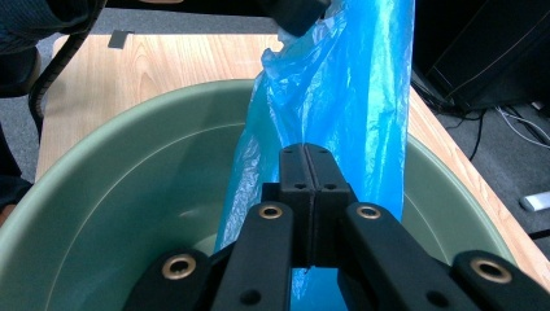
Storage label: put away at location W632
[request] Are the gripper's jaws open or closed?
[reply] Closed
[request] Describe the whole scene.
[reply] A black gripper reaches over a large green tub, with a blue plastic bag hanging down in front of it. The tub sits on a light wooden surface. Grey carpet, cables and some dark equipment are visible around it.
[request] Out of the point at 466,73 and the point at 145,115, which is closer in?
[reply] the point at 145,115
[request] How far does the bag at pixel 350,84 lie from the point of view of this shot?
[reply] roughly 13.2 centimeters
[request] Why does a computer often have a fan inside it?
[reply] The fan moves air over the parts to keep them from getting too hot.
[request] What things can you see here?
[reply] Tub, plastic bag, gripper, table, cables
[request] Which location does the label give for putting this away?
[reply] The label gives location W632.
